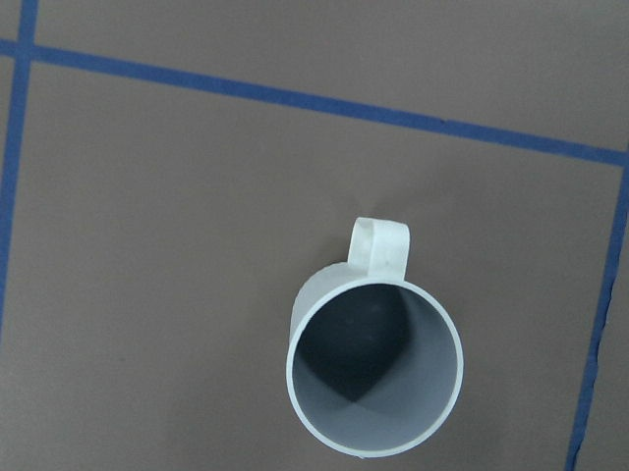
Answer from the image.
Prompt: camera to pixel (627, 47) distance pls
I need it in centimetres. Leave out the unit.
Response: 32.7

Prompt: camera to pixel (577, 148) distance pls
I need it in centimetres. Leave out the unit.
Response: 32.6

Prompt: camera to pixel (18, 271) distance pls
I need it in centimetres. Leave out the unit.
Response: 30.3

